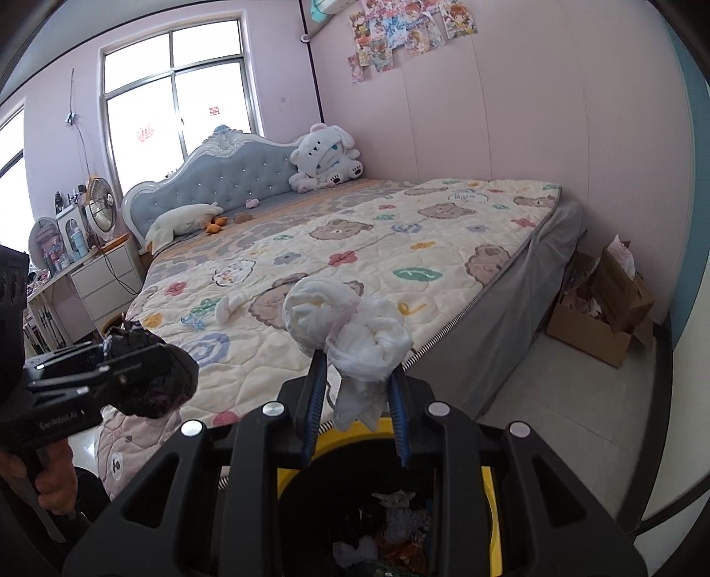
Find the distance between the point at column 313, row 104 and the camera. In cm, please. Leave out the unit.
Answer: 232
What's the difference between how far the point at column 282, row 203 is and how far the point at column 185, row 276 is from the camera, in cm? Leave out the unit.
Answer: 114
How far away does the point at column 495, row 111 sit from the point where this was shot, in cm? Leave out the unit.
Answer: 113
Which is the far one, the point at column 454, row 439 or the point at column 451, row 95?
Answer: point at column 451, row 95
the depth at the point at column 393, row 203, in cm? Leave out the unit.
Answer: 123
